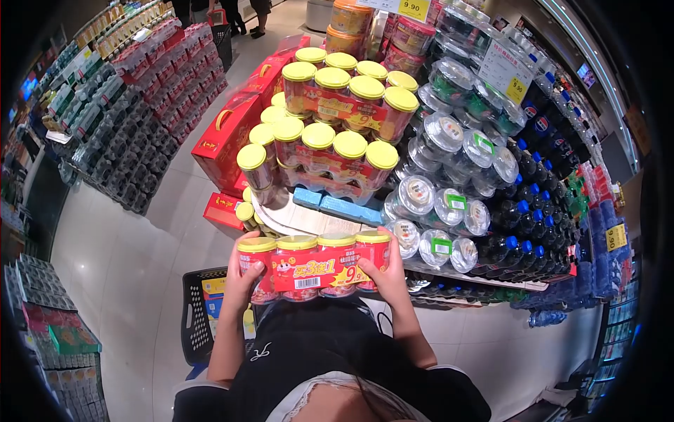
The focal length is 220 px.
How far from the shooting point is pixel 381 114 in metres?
0.362

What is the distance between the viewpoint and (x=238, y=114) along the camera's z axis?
0.711 meters

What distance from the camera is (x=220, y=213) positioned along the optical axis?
81.8 cm

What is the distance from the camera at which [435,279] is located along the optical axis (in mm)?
706

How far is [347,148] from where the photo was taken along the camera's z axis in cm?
41.1

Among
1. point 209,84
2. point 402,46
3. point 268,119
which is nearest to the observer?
point 402,46

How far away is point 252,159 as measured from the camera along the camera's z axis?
434mm

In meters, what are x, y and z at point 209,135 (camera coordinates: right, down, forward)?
(-0.422, -0.263, 0.662)

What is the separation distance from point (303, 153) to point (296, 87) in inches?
5.46

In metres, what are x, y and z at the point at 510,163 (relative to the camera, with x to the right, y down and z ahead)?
(0.414, -0.103, 0.349)

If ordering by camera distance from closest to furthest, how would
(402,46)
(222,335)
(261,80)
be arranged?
(222,335), (402,46), (261,80)

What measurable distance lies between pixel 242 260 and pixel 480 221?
518 millimetres

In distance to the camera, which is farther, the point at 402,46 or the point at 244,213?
the point at 244,213

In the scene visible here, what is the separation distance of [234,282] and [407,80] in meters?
0.487

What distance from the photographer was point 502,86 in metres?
0.290

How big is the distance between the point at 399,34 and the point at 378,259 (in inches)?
17.44

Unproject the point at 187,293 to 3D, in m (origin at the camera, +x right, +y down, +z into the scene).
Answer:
(-0.685, 0.413, 0.840)

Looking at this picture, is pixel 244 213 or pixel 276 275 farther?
pixel 244 213

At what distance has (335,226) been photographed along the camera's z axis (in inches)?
23.98

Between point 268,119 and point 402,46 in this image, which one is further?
point 268,119

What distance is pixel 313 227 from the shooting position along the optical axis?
1.978 ft

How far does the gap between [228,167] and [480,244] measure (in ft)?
2.884

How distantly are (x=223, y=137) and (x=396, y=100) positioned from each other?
1.942 feet
